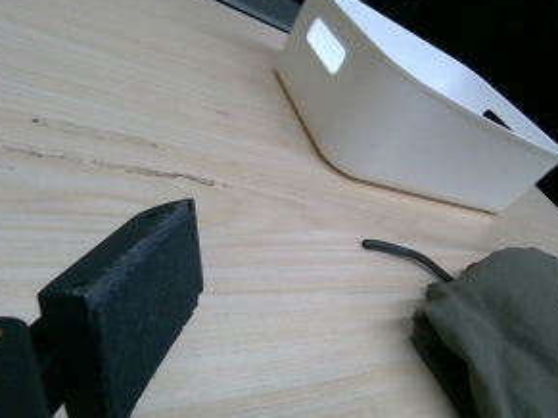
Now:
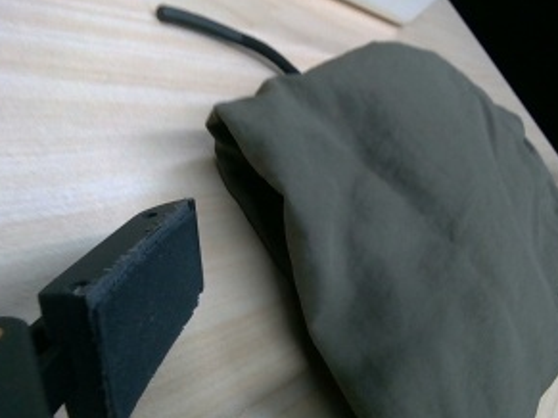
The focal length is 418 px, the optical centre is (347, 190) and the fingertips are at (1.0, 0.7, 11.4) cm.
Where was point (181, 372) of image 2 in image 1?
out of view
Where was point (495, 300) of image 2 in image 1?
out of view
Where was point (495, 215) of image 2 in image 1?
out of view
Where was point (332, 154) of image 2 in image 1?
[487, 334]
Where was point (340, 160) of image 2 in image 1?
[492, 337]
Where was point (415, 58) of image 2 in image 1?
[525, 258]
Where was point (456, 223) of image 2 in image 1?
out of view
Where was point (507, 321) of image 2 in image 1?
out of view
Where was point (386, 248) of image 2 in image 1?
[534, 398]
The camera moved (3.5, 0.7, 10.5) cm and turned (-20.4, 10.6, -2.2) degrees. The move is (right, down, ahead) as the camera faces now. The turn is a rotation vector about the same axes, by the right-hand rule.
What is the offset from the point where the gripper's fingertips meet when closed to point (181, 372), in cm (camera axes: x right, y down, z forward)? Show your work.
Match in image 1: out of view, so can't triangulate
Estimated depth ≈ 10.2 cm
Right of the camera = (x - centre x) × depth / focal length = (181 - 347) × 10.2 / 418 = -4.1 cm
Down from the camera = (y - centre y) × depth / focal length = (372 - 190) × 10.2 / 418 = 4.4 cm
Offset = (right, down, depth) - fingertips = (-4.1, 4.4, 10.2) - (1.0, 0.7, 11.4) = (-5.1, 3.7, -1.2) cm
Between the fingers? no
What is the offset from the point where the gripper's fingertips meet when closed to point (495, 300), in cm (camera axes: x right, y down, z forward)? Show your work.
Match in image 1: out of view, so can't triangulate
Estimated depth ≈ 14.6 cm
Right of the camera = (x - centre x) × depth / focal length = (495 - 347) × 14.6 / 418 = 5.2 cm
Down from the camera = (y - centre y) × depth / focal length = (300 - 190) × 14.6 / 418 = 3.8 cm
Offset = (right, down, depth) - fingertips = (5.2, 3.8, 14.6) - (1.0, 0.7, 11.4) = (4.2, 3.1, 3.2) cm
Between the fingers? no
